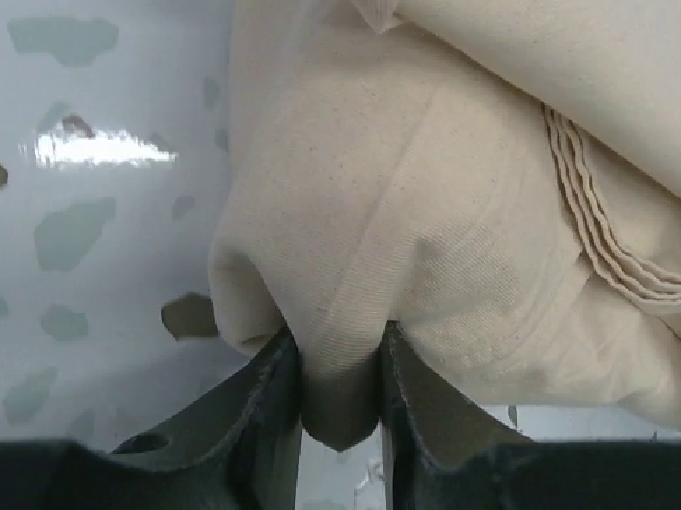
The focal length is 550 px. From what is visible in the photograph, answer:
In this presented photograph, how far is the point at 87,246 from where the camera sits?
0.152 meters

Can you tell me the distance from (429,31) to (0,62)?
109 mm

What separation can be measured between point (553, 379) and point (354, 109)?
0.112 m

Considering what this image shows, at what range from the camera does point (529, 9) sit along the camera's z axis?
126 mm

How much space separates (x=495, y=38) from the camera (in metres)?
0.127

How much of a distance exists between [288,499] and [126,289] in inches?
3.06

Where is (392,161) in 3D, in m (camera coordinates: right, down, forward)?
(0.012, -0.022, 0.129)

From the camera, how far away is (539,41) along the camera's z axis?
130 millimetres

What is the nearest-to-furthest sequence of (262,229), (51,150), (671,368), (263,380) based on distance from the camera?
(263,380)
(262,229)
(51,150)
(671,368)

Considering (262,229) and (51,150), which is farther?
(51,150)

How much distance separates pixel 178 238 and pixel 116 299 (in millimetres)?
24

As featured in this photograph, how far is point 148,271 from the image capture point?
160mm

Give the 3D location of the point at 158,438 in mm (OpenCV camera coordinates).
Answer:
(-25, 25, 78)

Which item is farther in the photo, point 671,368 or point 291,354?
point 671,368

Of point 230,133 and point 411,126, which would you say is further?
point 230,133

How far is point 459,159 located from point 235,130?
6.6cm

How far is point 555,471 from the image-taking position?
0.107 feet

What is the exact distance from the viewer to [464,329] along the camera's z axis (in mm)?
148

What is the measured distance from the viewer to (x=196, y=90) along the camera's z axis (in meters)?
0.165

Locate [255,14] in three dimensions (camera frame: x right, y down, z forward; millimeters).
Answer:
(-24, -68, 153)

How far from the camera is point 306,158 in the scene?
0.127m

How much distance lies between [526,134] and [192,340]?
4.55 inches

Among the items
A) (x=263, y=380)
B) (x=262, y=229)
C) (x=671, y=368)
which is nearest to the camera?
(x=263, y=380)
